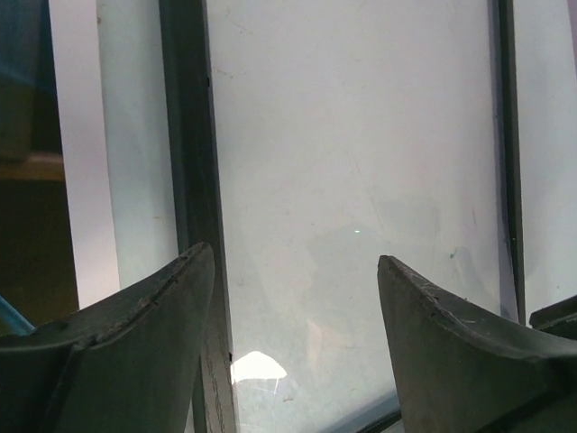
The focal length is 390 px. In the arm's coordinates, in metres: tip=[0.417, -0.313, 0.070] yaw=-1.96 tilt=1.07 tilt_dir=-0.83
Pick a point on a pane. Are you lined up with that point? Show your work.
Pane: pixel (353, 80)
Going straight down, the gripper lands at: (223, 257)
Error right in the image ≈ 0.092 m
Error up in the image ≈ 0.112 m
Image right, in the arm's axes = (cos(yaw), sin(yaw)) = (cos(-1.96), sin(-1.96)) = (-0.379, -0.925)
Image up, in the arm's axes = (-sin(yaw), cos(yaw)) = (0.925, -0.379)
Move = error right × image right + error up × image up = 0.092 × (-0.379, -0.925) + 0.112 × (0.925, -0.379) = (0.069, -0.128) m
Goal = tip + move = (0.417, -0.313) + (0.069, -0.128) = (0.486, -0.441) m
Length of the move = √(0.069² + (-0.128)²) = 0.145 m
Lined up (within 0.02 m)? 0.145 ≥ 0.02, so no
